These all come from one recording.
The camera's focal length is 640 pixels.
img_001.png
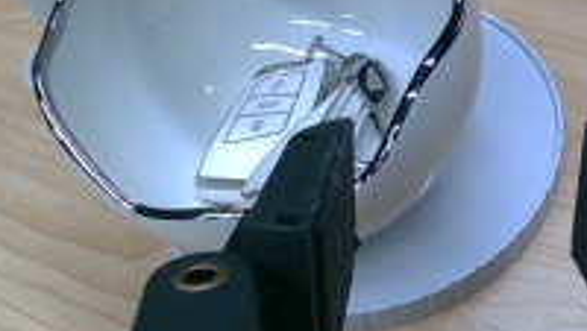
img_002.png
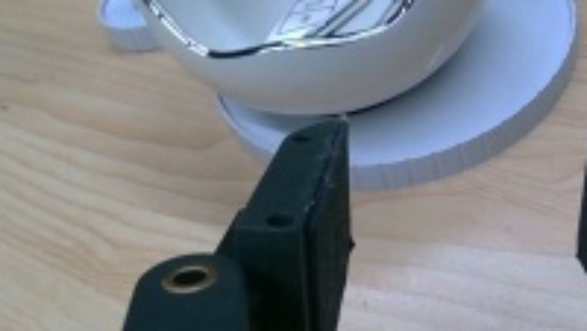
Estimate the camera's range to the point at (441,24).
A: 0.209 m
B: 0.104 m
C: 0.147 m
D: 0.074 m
A: 0.209 m
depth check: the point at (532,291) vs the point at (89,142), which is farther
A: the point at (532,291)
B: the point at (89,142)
B: the point at (89,142)
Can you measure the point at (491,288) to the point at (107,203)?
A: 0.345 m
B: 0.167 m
B: 0.167 m
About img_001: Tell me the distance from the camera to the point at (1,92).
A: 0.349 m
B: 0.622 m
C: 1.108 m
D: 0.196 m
A: 0.349 m
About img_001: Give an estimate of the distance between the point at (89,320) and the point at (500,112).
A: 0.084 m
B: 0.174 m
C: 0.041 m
B: 0.174 m
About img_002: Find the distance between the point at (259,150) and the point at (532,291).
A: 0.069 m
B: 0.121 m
B: 0.121 m
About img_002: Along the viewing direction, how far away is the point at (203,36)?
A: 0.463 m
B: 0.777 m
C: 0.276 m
C: 0.276 m
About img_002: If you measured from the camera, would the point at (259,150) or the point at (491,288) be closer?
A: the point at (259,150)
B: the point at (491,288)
B: the point at (491,288)
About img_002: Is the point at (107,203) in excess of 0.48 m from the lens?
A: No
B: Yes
A: No
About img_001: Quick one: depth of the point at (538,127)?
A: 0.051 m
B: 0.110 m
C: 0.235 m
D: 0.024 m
C: 0.235 m
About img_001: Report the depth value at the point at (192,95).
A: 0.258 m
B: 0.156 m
A: 0.258 m
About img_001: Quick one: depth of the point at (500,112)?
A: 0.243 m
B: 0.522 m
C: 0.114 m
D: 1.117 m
A: 0.243 m
